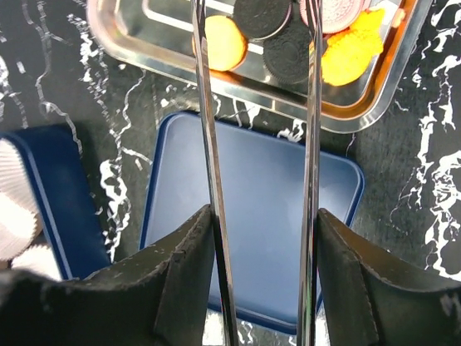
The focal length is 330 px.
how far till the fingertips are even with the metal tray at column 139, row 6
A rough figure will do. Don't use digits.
twenty centimetres
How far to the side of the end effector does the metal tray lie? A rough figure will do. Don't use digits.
left eleven centimetres
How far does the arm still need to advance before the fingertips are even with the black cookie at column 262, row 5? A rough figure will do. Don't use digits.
seventeen centimetres
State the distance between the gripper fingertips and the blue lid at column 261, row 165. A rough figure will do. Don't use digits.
fourteen centimetres
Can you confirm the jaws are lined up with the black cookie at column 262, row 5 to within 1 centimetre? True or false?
false
